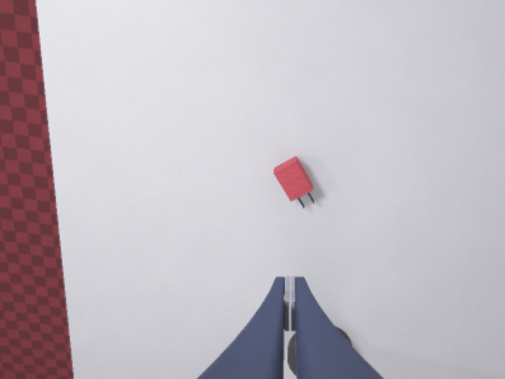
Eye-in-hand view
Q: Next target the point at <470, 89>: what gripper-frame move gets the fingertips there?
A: You'd move 18.8 centimetres to the right, 7.0 centimetres up and 27.7 centimetres forward.
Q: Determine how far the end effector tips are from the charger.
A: 26.6 centimetres away.
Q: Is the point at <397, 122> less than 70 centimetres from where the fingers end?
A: yes
